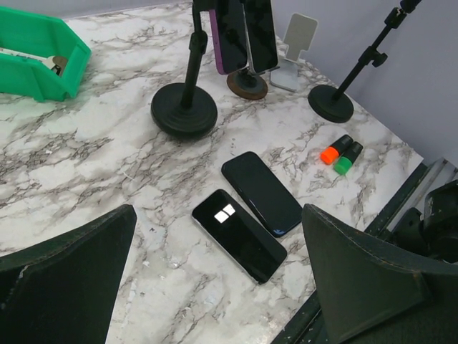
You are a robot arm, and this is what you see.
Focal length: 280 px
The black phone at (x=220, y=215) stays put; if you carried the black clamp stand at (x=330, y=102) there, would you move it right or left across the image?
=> left
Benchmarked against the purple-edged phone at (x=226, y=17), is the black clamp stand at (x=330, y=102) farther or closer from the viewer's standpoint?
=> farther
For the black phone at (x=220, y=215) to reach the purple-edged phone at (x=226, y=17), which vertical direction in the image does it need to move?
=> up
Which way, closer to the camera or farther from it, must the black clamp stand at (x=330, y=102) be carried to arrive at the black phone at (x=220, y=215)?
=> closer
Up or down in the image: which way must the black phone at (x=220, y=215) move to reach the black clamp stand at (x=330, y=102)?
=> up
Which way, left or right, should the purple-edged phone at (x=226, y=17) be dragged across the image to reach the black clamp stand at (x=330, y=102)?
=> right
